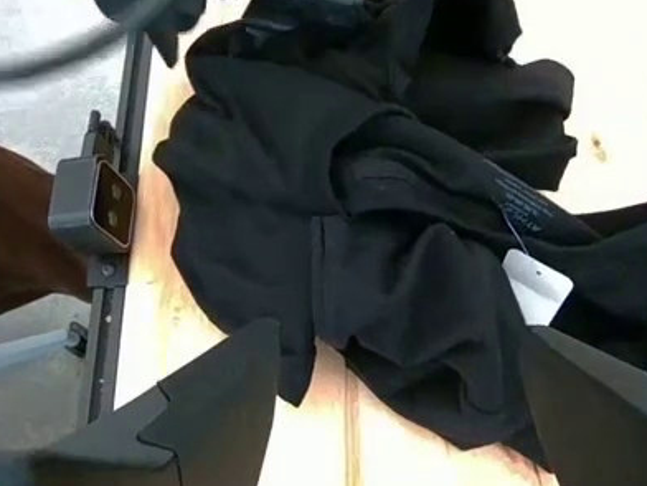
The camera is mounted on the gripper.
Q: Find which of the spot at pixel (x=433, y=237) and the spot at pixel (x=486, y=25) lies farther from the camera.
A: spot at pixel (x=486, y=25)
Q: Which is nearer to us in this shot, the spot at pixel (x=182, y=473) or the spot at pixel (x=316, y=458)?
A: spot at pixel (x=182, y=473)
Q: Is the white tag near (x=535, y=288) less than 140 millimetres from the camera?
A: No.
Q: At what distance from the camera does the spot at pixel (x=639, y=166) appear? Measure in millimetres. Number only.
A: 349
Q: Estimate depth: the spot at pixel (x=256, y=4). Measure in millimetres. Number only.
A: 291
Q: Guess how far the spot at pixel (x=606, y=321) is from the lens. Measure in millimetres. Number only.
A: 282
Q: What is the Euclidean distance between the spot at pixel (x=433, y=237) and the white tag near (x=535, y=288)? Measure in millimetres. Number only.
A: 63
